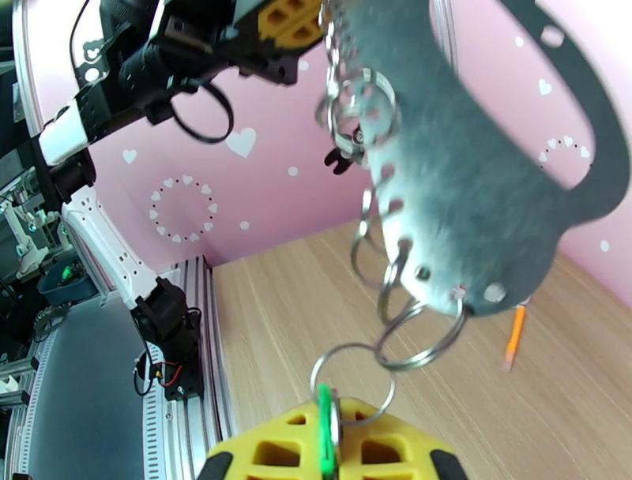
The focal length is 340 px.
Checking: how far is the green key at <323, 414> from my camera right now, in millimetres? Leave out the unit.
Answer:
75
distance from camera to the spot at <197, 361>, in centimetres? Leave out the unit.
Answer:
50.1
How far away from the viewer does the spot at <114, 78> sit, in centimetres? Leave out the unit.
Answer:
19.1
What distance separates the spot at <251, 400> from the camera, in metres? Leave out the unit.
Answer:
0.438
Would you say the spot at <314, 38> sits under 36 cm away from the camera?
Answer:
yes
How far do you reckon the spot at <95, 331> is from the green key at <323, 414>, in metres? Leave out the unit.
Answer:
0.761
